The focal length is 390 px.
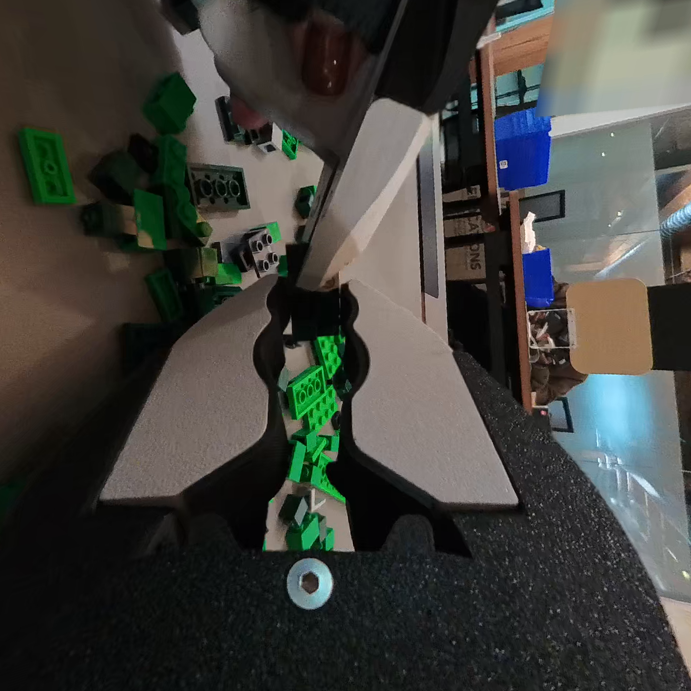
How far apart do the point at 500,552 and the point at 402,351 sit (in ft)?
0.150

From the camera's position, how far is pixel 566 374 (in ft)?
7.252

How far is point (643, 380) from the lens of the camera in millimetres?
3344

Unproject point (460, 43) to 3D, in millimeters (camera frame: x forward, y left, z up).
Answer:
(76, -23, 61)

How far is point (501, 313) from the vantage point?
5.305 feet

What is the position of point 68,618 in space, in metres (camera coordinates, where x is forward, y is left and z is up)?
(0.046, 0.033, -0.032)

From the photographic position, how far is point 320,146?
9.8cm

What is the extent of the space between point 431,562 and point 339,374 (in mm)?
179

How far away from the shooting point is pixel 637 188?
10.841 feet

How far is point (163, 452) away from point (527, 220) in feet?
6.477

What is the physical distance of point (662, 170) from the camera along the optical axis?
10.869ft

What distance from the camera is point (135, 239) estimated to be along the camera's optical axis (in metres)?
0.100

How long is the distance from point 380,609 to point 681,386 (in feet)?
13.479

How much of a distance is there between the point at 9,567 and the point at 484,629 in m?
0.062

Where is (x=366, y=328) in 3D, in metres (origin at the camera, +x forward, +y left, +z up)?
(0.102, -0.005, 0.005)

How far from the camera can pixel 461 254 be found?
400.0 centimetres

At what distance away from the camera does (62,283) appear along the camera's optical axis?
0.292ft

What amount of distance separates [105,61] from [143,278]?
6.0cm
